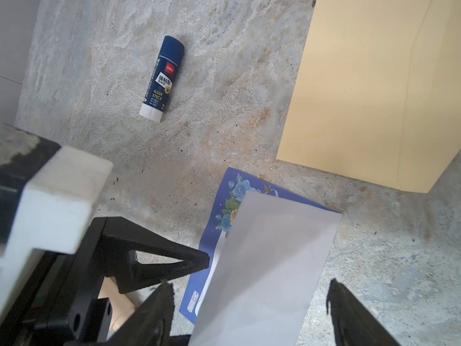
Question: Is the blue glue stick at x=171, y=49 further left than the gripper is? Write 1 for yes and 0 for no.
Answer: 1

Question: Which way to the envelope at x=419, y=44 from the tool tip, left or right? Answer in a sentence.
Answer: Relative to the end effector, the envelope at x=419, y=44 falls on the right.

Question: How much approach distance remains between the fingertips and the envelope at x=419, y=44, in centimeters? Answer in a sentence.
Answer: In the gripper's forward direction, the gap from the tips to the envelope at x=419, y=44 measures 14.1 cm.

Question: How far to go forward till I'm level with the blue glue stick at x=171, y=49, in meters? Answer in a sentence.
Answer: Along the gripper's pointing direction, the blue glue stick at x=171, y=49 lies ahead of the fingertips by 0.236 m.

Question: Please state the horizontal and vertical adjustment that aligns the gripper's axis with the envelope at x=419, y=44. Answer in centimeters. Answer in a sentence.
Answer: The alignment correction needed for the envelope at x=419, y=44 in gripper coordinates is 14.4 cm right and 9.8 cm up.

